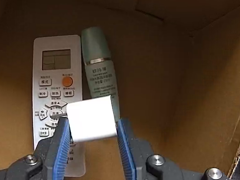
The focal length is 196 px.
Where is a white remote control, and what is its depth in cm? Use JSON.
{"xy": [55, 74], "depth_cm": 17.9}
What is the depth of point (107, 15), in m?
0.196
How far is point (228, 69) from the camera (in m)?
0.114
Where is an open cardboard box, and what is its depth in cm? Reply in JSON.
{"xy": [209, 74], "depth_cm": 14.0}
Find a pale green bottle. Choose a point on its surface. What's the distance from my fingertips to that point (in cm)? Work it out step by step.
Where the fingertips would meet: at (96, 126), depth ≈ 12.9 cm
Pale green bottle: at (99, 65), depth ≈ 17.0 cm
Ahead = object depth − fingertip depth = 17.0 − 12.9 = 4.1 cm
Right of the fingertips ≈ 0.4 cm
Down from the fingertips ≈ -4.3 cm
Distance = √(ahead² + right² + down²) = √(4.1² + 0.4² + (-4.3)²) = 6.0 cm
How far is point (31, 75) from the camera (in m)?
0.196
